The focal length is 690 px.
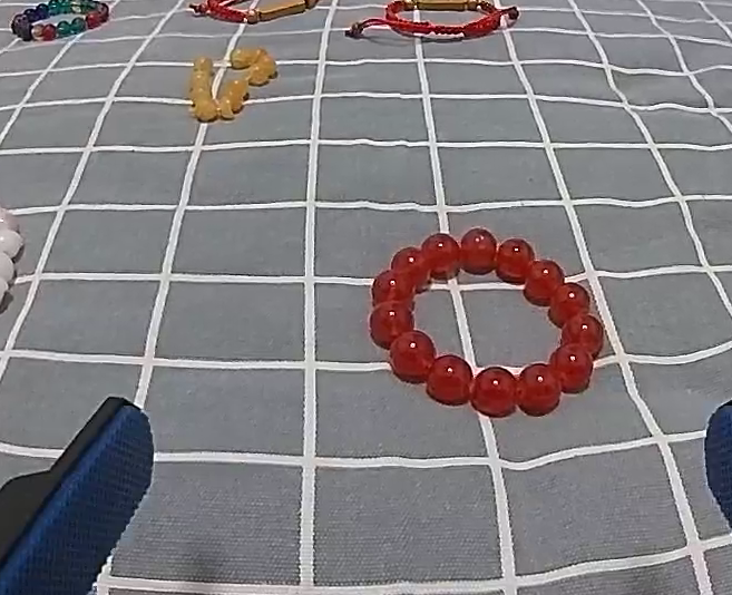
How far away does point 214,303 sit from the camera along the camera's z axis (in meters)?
0.221

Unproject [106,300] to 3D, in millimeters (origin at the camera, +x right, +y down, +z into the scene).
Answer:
(-87, 3, 220)

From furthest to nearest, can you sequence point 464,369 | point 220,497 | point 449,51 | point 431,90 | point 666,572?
point 449,51 > point 431,90 > point 464,369 > point 220,497 > point 666,572

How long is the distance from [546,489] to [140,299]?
140 mm

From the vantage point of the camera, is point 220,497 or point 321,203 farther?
point 321,203

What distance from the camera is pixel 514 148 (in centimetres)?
27.7

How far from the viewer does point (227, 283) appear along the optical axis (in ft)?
0.745

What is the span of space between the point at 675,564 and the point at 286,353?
4.94 inches

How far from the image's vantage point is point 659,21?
373mm

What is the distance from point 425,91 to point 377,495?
0.200m

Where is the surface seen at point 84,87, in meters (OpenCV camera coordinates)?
(-0.142, -0.099, 0.309)

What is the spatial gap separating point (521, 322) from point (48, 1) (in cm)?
37.6

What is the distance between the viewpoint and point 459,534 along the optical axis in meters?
0.164

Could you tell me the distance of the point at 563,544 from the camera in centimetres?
16.0

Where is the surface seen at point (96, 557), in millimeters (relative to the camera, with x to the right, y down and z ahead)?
(-41, 40, 93)

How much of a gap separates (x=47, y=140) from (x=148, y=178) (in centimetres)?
6.3

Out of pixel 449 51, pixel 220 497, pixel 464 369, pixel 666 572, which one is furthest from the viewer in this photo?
pixel 449 51

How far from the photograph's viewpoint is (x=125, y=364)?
0.660 feet

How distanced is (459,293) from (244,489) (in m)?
0.098

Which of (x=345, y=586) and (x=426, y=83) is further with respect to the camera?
(x=426, y=83)

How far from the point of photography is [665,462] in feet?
0.570

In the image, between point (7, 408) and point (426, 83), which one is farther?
point (426, 83)

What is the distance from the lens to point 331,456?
181mm
